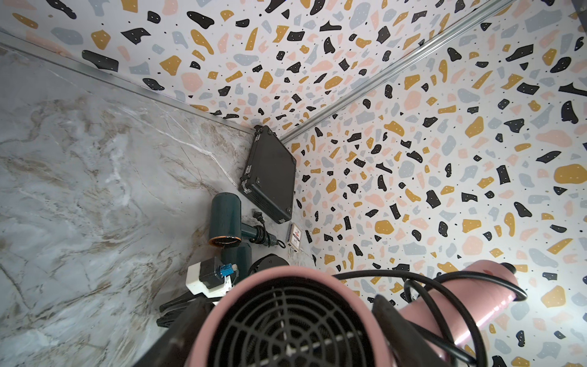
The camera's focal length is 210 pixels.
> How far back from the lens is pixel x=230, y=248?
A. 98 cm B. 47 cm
B.
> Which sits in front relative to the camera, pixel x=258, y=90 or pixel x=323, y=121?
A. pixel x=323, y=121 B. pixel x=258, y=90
B.
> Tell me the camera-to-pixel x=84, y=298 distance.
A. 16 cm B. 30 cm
B.
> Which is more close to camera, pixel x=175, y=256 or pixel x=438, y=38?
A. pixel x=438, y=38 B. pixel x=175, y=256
B.
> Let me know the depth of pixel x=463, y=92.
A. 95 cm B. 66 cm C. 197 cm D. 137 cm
B.
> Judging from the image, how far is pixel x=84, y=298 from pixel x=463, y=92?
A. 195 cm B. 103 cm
B.
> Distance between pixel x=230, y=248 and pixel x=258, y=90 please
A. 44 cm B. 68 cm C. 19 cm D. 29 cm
A.
